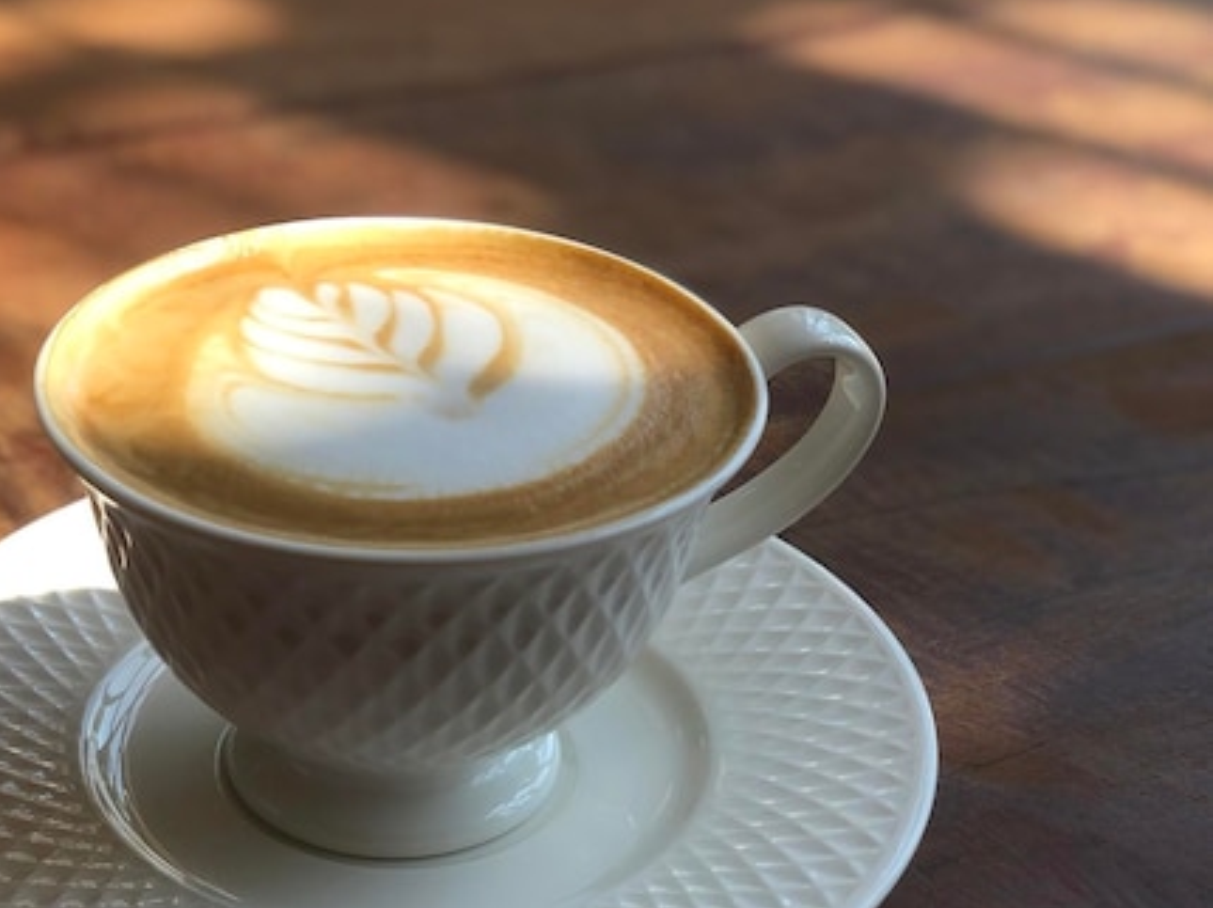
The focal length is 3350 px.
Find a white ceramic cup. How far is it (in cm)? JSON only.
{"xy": [452, 621], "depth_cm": 44.5}
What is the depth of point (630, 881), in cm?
46.6
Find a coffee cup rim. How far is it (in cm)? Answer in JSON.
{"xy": [356, 548], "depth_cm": 43.3}
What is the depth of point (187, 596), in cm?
45.2
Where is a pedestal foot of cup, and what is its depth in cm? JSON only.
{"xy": [393, 799], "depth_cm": 48.2}
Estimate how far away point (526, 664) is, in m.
0.456
